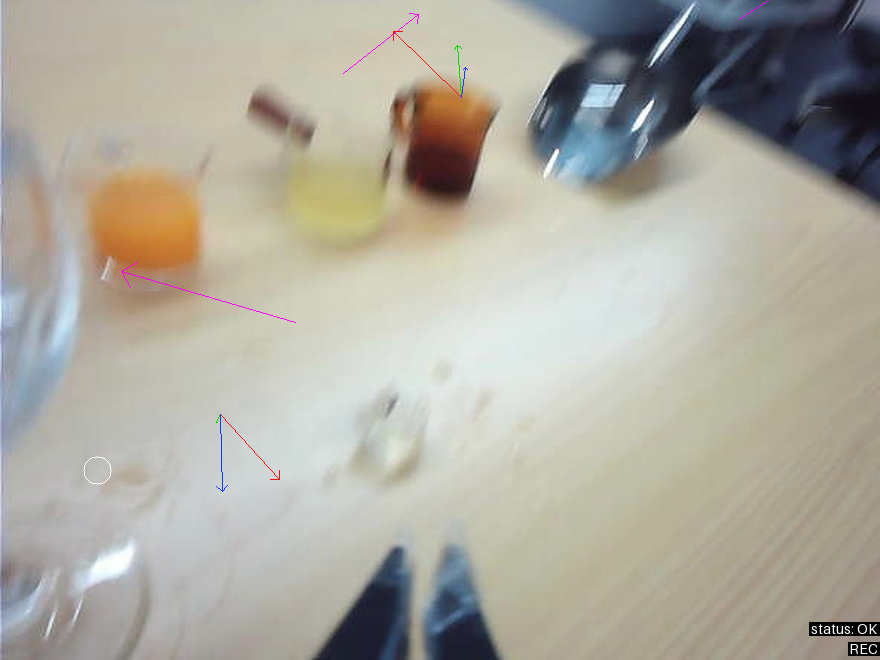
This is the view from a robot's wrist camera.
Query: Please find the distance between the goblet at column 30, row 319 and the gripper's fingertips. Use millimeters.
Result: 87
